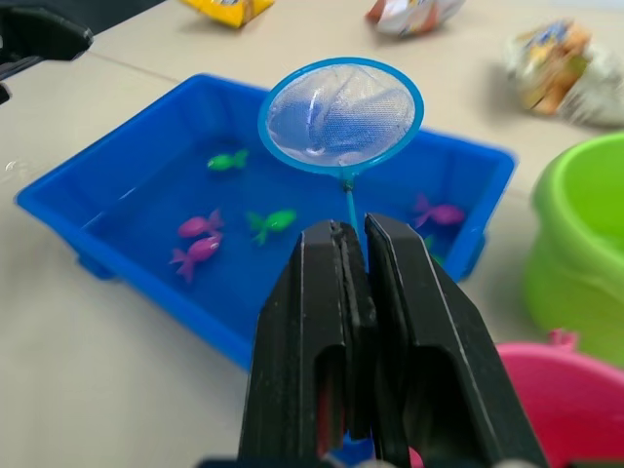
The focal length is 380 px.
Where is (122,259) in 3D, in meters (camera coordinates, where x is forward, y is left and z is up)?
(0.252, 0.126, -0.019)

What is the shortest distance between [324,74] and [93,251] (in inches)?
7.68

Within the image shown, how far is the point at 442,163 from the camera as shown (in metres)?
0.266

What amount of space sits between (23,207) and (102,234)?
6.0cm

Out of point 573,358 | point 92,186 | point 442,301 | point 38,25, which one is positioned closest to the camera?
point 442,301

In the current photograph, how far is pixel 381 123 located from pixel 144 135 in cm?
25.3

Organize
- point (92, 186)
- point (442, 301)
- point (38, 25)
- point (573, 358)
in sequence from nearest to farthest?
1. point (442, 301)
2. point (573, 358)
3. point (38, 25)
4. point (92, 186)

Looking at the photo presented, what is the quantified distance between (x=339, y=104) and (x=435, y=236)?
0.423 feet

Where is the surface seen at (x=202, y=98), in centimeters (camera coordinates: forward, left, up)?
(37.3, 10.8, 12.9)

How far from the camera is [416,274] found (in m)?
0.066

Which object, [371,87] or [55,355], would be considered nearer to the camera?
[371,87]

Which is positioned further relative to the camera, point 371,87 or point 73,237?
point 73,237

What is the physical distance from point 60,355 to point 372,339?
0.981 ft

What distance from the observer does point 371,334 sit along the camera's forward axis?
61 mm

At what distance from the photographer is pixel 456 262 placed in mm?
200

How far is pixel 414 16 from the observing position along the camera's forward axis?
0.479 metres

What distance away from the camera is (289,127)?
7.35 inches

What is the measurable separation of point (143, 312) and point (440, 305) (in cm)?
27.3

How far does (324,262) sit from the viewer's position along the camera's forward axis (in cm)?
6.9

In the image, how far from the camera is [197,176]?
1.202 feet

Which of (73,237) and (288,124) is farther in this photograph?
(73,237)

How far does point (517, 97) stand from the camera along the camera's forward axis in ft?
1.319

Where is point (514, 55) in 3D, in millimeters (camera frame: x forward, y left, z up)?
(382, -204, 178)
